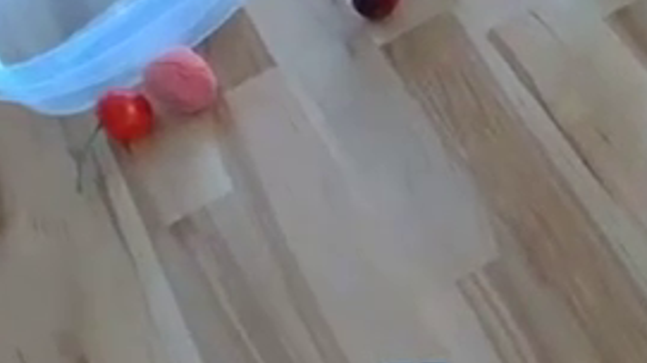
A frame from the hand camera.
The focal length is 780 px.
[request] Camera distance of point 120,302, in centimeters? Say it as you would aloud.
[reply] Thirty-four centimetres
[request] Nearer to camera: point 15,27, or point 473,180?
[reply] Point 473,180
[request] Is distance camera to point 108,115 smaller than 60 centimetres? True or false?
[reply] True
[request] What depth does the camera see point 313,242 at, in centimeters? Say it as you would aloud.
[reply] Thirty-three centimetres
[request] Please report the distance between the lens and point 299,58. Answer in centimeters. Say it as you would aloud.
[reply] Thirty-eight centimetres
[request] Is point 259,70 nearer than 17 centimetres to the camera or not? True or false?
[reply] False
